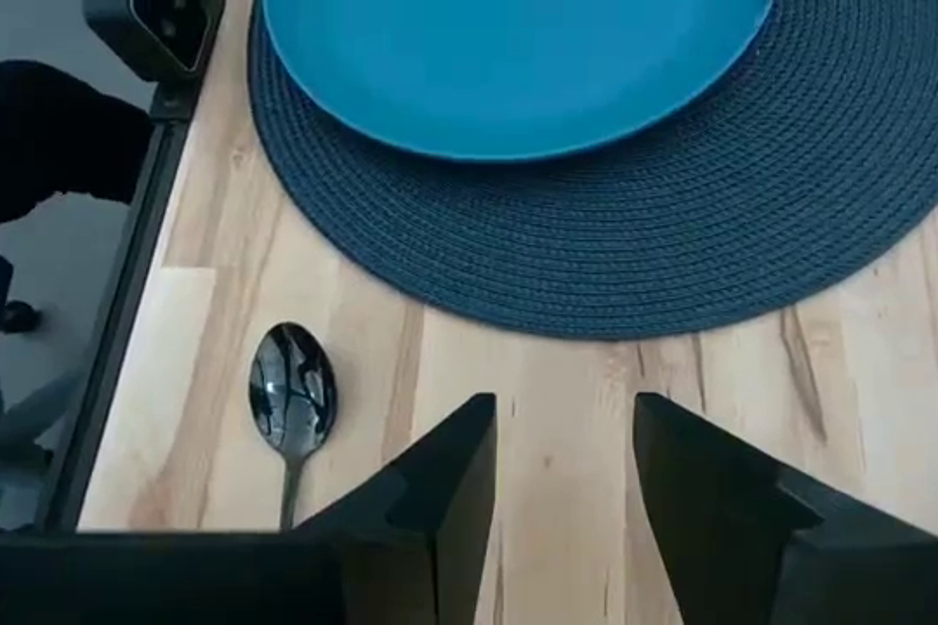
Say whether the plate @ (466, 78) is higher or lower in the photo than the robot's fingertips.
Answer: Higher
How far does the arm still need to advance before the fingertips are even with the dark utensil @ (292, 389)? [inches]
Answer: Around 4.2 in
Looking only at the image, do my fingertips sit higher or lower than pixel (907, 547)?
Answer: Higher
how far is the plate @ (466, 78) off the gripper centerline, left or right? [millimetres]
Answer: 32 mm to the left
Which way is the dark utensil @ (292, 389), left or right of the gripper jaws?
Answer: Left
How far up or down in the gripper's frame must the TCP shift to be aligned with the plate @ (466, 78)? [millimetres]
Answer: 69 mm up
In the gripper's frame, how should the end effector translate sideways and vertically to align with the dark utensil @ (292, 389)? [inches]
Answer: 3.8 in to the left, 2.0 in down
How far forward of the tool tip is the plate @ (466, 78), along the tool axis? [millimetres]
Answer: Around 214 mm
